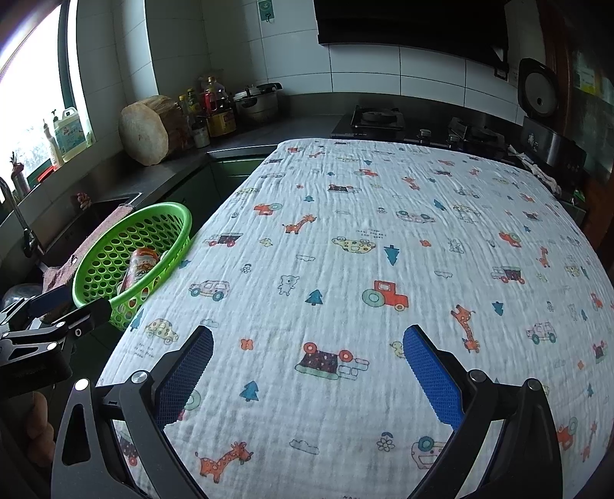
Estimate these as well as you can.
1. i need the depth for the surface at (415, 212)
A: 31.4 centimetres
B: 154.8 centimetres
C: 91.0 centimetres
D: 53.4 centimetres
A
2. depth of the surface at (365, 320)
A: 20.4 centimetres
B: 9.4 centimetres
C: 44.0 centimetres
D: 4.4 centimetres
A
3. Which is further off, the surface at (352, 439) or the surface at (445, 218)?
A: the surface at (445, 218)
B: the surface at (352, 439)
A
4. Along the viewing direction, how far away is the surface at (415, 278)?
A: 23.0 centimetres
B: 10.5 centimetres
A
